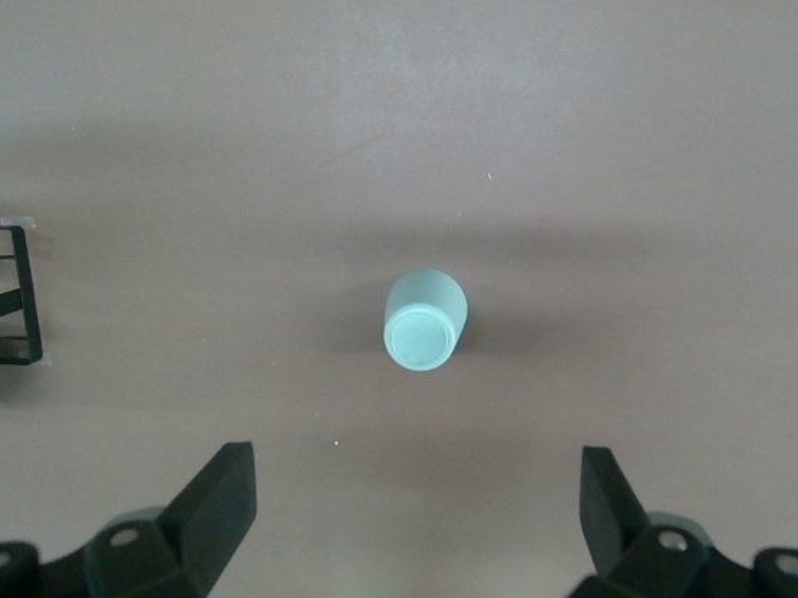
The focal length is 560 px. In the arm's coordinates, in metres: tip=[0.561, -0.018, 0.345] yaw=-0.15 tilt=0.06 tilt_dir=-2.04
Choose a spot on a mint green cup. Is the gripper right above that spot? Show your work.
Mint green cup: pixel (425, 303)
Where the gripper would land: (451, 256)
Gap right in the picture ≈ -0.019 m
Gap up in the picture ≈ -0.024 m
Picture right, in the arm's axes = (cos(yaw), sin(yaw)) = (cos(-0.15), sin(-0.15)) = (0.989, -0.149)
Picture up, in the arm's axes = (-sin(yaw), cos(yaw)) = (0.149, 0.989)
Move = gap right × picture right + gap up × picture up = -0.019 × (0.989, -0.149) + (-0.024) × (0.149, 0.989) = (-0.022, -0.021) m
Goal = tip + move = (0.561, -0.018) + (-0.022, -0.021) = (0.539, -0.039) m
Distance to move = √((-0.022)² + (-0.021)²) = 0.030 m
Lined up (within 0.02 m)? 0.030 ≥ 0.02, so no
